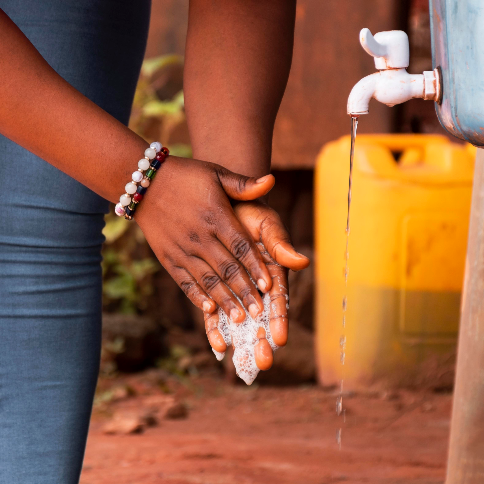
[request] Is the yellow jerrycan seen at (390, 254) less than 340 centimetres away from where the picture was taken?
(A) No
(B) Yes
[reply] (B) Yes
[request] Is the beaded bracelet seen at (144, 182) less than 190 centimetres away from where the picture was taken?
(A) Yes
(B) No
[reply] (A) Yes
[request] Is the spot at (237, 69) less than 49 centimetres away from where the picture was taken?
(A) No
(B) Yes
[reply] (A) No
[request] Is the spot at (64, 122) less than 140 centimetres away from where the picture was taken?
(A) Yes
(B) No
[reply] (A) Yes
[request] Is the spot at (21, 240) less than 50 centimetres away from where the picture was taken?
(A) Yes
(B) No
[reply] (B) No
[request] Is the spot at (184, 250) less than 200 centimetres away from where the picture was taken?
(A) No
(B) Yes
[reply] (B) Yes
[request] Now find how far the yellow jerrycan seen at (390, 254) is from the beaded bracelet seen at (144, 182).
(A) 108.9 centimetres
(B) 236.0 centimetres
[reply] (A) 108.9 centimetres
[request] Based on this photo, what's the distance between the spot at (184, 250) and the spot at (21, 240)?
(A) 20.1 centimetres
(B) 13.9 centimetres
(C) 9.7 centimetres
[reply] (A) 20.1 centimetres
